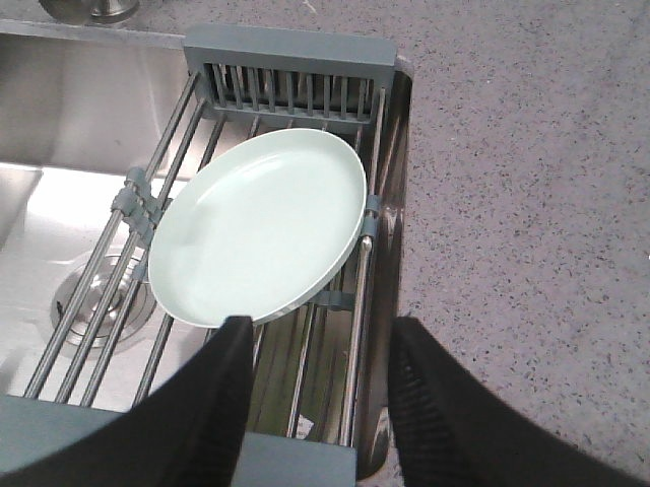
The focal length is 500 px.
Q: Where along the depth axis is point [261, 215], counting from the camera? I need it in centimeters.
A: Roughly 39.7 cm from the viewpoint.
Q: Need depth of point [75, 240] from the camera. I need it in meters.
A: That's 0.550 m.
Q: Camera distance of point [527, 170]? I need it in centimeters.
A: That's 36.9 cm.
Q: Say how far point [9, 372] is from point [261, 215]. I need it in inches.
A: 12.0 in or so.
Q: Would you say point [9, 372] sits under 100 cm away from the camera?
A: Yes.
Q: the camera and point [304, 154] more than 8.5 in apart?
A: Yes.
